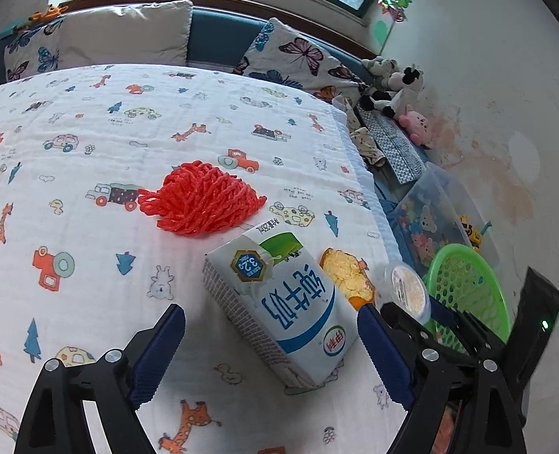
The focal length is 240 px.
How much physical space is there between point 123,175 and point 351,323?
232mm

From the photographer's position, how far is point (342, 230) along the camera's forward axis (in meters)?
0.260

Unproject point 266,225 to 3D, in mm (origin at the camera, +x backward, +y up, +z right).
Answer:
(-169, 1, -9)

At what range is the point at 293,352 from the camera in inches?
4.99

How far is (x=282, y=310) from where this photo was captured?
13.9cm

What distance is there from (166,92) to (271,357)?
36.2 cm

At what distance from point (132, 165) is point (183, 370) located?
0.625 feet

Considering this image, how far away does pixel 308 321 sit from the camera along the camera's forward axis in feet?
0.468

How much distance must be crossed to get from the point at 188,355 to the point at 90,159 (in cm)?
21.0

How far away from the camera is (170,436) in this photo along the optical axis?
99 mm

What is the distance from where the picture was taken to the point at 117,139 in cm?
21.1

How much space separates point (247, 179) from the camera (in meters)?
0.247

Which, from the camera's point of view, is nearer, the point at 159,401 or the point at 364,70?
the point at 159,401

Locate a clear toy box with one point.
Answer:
(435, 218)

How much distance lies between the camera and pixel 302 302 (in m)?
0.148

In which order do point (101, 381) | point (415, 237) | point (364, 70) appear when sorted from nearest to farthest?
1. point (101, 381)
2. point (415, 237)
3. point (364, 70)

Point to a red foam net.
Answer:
(203, 198)

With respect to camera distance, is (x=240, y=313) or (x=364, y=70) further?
(x=364, y=70)

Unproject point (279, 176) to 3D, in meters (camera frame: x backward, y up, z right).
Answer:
(-0.269, 0.057, 0.000)

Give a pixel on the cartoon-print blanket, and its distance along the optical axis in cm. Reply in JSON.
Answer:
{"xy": [113, 249], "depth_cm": 15.3}
